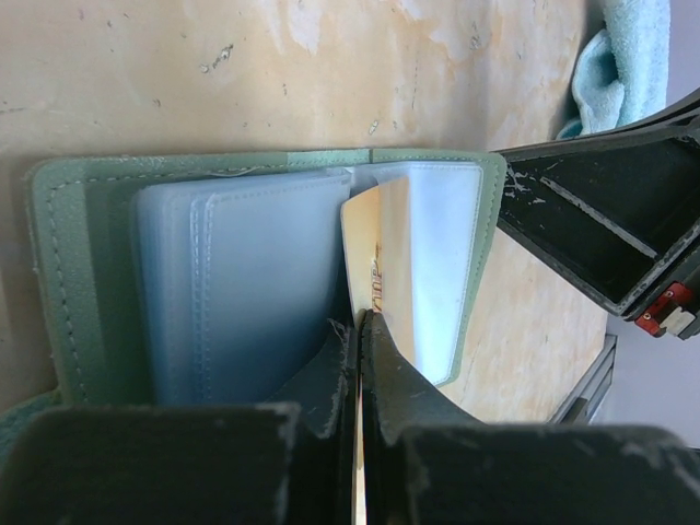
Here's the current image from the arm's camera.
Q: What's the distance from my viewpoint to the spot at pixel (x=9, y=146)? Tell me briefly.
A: Somewhere near 3.1 in.
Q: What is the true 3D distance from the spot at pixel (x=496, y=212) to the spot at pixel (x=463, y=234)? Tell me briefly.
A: 0.6 in or so.
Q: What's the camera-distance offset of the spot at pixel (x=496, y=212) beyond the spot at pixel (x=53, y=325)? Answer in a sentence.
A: The spot at pixel (x=496, y=212) is farther by 3.8 in.
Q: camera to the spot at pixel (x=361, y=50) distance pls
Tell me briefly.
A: Roughly 5.8 in from the viewpoint.
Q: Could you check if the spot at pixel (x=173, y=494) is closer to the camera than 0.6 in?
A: No
